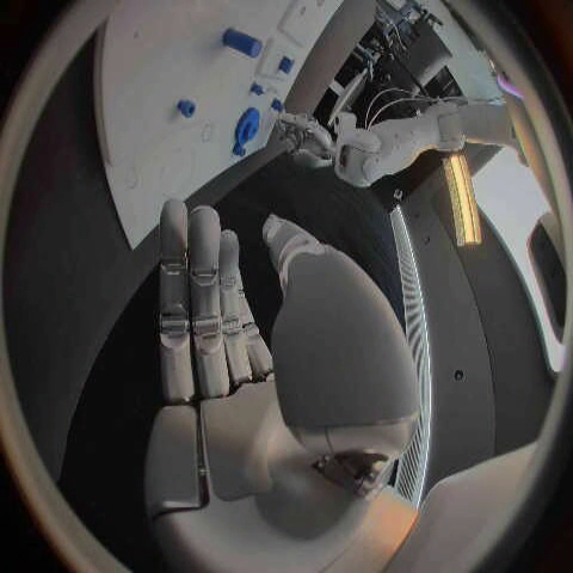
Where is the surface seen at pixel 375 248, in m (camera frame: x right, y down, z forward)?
(1.008, -0.325, 1.545)

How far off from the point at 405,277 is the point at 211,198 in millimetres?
2060

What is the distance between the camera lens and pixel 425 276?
133.8 centimetres

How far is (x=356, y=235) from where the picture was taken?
1410 mm

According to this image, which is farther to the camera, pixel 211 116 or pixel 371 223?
pixel 371 223

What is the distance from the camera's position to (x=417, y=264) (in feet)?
4.937

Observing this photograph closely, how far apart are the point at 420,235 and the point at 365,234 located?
3.105 ft

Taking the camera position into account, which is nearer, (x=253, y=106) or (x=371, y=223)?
(x=253, y=106)

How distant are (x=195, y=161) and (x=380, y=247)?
1.917 meters

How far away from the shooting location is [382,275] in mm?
1451

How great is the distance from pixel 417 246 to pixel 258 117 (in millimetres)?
2241

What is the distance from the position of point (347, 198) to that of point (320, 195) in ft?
1.603

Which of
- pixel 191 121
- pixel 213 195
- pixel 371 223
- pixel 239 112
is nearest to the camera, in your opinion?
pixel 191 121

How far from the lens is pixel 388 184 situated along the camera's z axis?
2168 millimetres

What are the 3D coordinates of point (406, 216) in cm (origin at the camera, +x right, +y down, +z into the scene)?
(196.1, -88.1, 199.6)

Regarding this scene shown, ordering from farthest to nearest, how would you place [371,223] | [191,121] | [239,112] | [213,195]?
1. [371,223]
2. [213,195]
3. [239,112]
4. [191,121]

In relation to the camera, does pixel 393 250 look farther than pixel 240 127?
Yes

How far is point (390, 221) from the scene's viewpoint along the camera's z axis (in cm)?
223.8

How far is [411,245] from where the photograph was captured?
67.02 inches

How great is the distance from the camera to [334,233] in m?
1.238

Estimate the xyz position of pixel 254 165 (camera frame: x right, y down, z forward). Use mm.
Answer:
(-80, -294, 433)

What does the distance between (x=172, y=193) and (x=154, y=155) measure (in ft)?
0.234

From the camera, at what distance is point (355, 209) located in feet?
5.239
